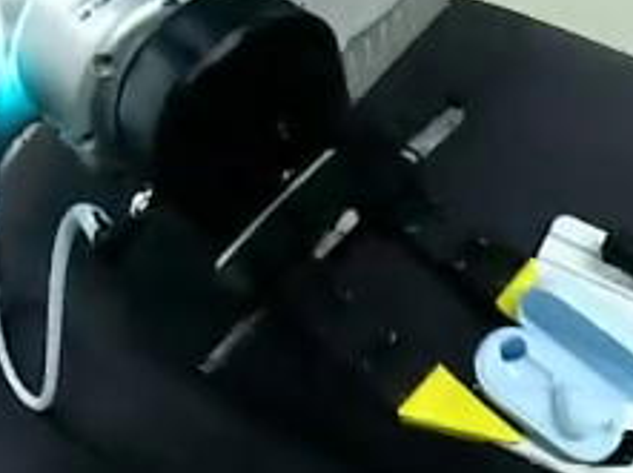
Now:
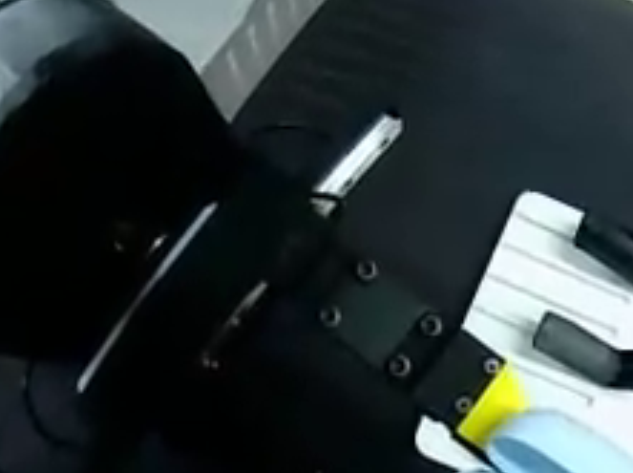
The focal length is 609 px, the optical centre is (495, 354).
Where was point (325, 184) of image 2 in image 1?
[412, 143]
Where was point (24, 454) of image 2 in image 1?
[105, 416]
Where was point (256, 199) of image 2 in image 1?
[362, 149]
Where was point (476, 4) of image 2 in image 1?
[522, 66]
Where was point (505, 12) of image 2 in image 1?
[546, 74]
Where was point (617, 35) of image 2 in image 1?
out of view
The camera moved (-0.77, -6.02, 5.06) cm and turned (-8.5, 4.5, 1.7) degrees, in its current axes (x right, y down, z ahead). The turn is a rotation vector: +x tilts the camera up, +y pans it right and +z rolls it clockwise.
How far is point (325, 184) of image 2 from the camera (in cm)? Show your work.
Same point in image 1: (412, 143)
Lens distortion: too large to triangulate
Estimated depth ≈ 14.4 cm
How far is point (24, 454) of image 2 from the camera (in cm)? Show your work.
Same point in image 1: (105, 416)
Lens distortion: too large to triangulate
Estimated depth ≈ 28.1 cm
